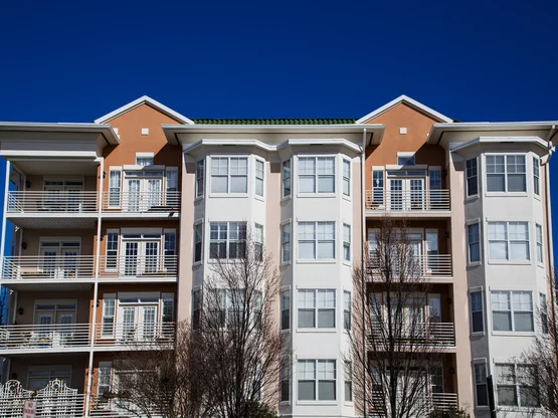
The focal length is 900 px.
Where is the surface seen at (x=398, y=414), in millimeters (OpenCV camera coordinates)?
(4746, 8156, 35560)

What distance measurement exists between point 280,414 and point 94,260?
456 inches

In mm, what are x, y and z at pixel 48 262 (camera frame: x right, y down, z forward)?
(-11321, 2645, 44209)

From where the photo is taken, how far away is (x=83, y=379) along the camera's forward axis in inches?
1651

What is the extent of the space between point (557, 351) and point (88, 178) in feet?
78.9

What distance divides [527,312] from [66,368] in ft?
70.5

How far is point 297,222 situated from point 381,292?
508 cm

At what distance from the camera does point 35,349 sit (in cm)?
4099

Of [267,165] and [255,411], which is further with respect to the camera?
[267,165]

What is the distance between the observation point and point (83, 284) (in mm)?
42631

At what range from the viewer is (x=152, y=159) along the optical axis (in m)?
44.4

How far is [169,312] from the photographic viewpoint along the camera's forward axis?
139 ft

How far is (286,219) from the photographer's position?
41.7 meters

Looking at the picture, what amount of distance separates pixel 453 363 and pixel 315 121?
13603mm

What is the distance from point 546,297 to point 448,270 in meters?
4.49

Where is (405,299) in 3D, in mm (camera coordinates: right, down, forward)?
(5237, 3761, 37057)

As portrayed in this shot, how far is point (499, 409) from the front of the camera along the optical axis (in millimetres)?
37652

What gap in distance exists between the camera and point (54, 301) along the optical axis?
43800 mm

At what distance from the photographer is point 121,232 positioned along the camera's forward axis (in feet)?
142
